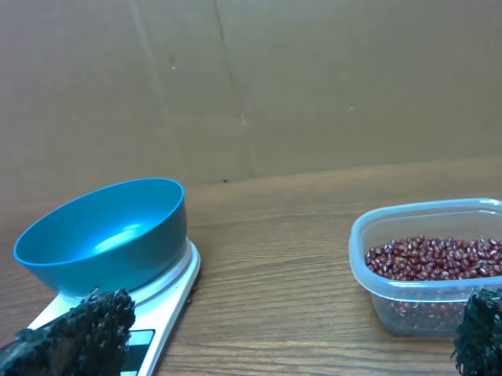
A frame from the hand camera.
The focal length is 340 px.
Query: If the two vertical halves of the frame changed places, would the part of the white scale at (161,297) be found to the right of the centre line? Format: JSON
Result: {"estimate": "yes"}
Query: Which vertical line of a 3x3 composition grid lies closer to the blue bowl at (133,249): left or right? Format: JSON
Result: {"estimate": "left"}
